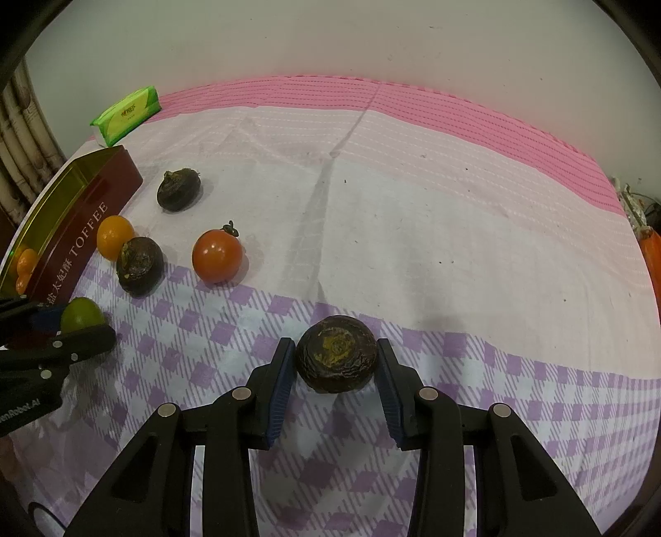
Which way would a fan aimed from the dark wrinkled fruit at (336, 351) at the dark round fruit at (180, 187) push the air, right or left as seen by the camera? left
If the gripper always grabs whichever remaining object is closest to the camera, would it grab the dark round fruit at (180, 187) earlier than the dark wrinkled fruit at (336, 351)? no
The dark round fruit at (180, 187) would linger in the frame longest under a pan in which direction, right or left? left
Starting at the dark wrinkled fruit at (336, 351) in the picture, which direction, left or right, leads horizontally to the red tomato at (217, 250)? left
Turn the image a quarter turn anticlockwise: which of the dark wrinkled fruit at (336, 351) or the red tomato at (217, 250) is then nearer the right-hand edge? the dark wrinkled fruit
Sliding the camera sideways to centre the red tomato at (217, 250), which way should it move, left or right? left
